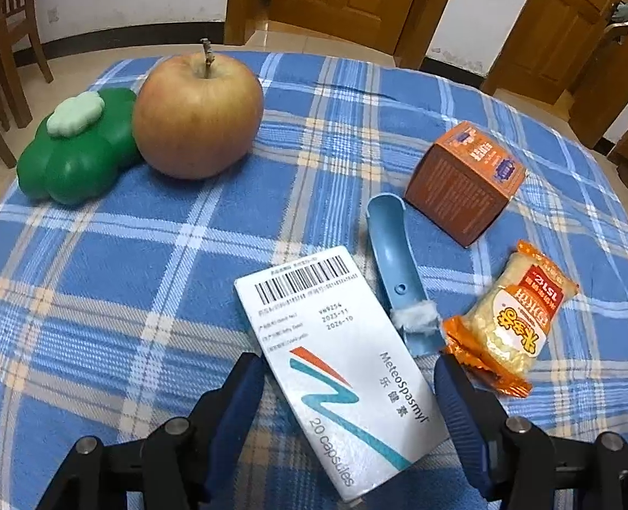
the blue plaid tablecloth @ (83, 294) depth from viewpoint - 12.9 cm
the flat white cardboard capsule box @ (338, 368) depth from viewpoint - 11.0 cm
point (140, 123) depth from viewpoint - 13.5 cm
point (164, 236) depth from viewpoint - 15.2 cm
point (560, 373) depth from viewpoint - 13.8 cm
